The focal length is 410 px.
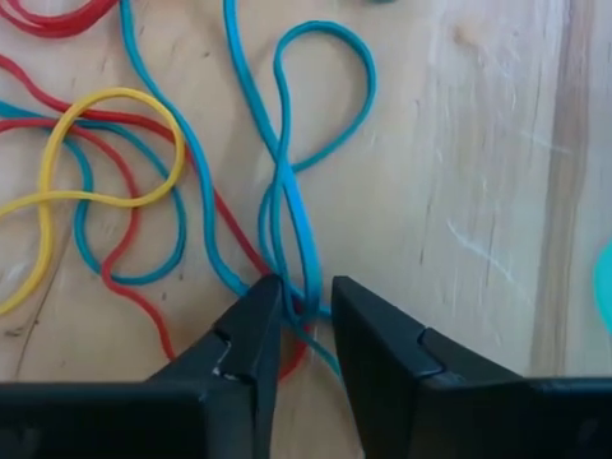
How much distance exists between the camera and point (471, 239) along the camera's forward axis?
12.3 centimetres

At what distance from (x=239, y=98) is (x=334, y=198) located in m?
0.040

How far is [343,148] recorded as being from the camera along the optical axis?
12.2cm

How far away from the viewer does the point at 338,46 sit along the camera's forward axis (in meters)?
0.127

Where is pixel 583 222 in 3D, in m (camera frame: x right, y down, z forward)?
(0.083, -0.002, 0.130)

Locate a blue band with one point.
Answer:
[291,191]

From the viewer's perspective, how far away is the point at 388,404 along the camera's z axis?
7.3 cm

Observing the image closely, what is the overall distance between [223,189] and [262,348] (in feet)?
0.190

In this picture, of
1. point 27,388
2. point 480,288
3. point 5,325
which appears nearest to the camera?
point 27,388

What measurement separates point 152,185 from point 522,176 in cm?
10.9

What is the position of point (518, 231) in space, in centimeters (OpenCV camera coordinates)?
(6.2, 0.1, 12.6)

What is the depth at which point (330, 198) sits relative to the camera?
11.9 centimetres

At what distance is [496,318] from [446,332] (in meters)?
0.015

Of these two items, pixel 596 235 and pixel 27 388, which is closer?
pixel 27 388

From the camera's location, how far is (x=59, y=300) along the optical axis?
0.102 m

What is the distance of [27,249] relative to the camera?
4.04 inches

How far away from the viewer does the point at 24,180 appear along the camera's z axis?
10.5 cm

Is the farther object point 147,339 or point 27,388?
point 147,339
